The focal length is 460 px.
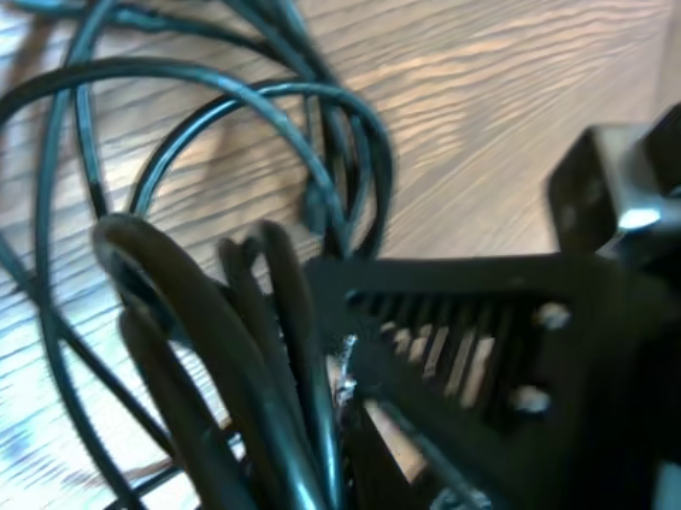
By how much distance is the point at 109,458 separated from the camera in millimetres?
182

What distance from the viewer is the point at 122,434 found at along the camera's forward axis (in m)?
0.19

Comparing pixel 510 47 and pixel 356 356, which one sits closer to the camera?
pixel 356 356

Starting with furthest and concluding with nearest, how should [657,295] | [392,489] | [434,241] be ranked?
[434,241]
[657,295]
[392,489]

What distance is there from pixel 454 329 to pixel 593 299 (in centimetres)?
3.2

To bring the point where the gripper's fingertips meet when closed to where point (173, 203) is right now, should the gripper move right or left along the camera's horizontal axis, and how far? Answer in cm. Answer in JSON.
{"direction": "left", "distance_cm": 6.2}

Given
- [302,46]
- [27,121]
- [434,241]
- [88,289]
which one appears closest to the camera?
[27,121]

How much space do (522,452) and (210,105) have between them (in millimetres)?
148

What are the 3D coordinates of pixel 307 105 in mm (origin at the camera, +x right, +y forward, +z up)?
(-15, 207, 67)

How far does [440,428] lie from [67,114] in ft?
0.46

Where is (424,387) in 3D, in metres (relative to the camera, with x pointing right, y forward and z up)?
(0.020, 0.108, -0.031)

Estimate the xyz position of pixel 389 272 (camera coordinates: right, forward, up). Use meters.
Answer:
(0.013, 0.122, -0.005)

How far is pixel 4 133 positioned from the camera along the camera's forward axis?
0.430 ft

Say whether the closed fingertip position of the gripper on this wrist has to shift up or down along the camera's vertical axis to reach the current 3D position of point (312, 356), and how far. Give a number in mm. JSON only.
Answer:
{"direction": "up", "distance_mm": 19}

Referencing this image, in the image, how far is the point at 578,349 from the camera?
0.333 feet

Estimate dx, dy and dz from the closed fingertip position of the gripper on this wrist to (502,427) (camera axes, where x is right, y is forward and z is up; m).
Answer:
(0.038, 0.006, -0.004)

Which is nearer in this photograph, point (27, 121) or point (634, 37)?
point (27, 121)

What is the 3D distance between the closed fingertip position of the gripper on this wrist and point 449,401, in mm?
29

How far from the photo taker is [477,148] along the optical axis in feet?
1.11

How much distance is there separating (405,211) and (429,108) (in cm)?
6.5

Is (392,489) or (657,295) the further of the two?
(657,295)

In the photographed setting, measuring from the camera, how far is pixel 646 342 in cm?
10.1

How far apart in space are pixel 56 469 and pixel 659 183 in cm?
22.7

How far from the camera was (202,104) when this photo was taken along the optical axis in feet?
0.57

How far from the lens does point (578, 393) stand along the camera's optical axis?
0.10 metres

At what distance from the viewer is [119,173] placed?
15.8 centimetres
